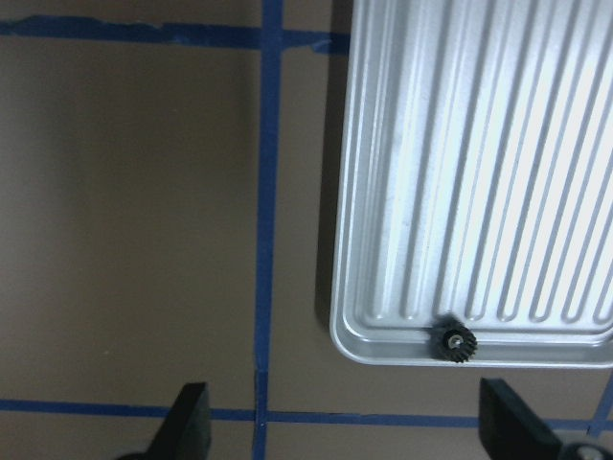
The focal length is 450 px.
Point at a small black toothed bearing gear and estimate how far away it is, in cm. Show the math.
Pixel: (454, 342)
Opposite edges: (437, 356), (466, 328)
Apparent size = √((466 − 437)² + (356 − 328)²) = 40 px
Physical size ≈ 2.5 cm
Depth = focal length × physical size ÷ apparent size = 450 × 2.5 ÷ 40 = 28.1 cm
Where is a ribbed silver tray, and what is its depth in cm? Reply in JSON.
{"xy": [475, 200], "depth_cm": 24.6}
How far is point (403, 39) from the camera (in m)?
0.21
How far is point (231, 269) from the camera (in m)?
0.26
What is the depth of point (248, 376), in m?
0.29
